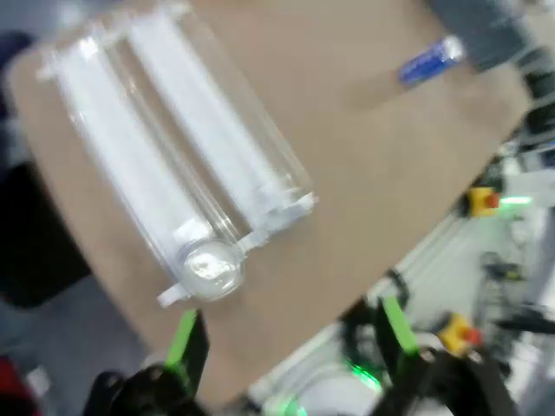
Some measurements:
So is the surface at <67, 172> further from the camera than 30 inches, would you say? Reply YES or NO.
NO
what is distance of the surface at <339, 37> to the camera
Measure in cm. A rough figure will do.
~49 centimeters
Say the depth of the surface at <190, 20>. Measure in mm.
~397 millimeters
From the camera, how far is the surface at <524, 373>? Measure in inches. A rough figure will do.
~29 inches
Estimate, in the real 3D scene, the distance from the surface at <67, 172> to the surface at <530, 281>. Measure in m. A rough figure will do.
~1.29 meters
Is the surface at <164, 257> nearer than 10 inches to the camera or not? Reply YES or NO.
NO
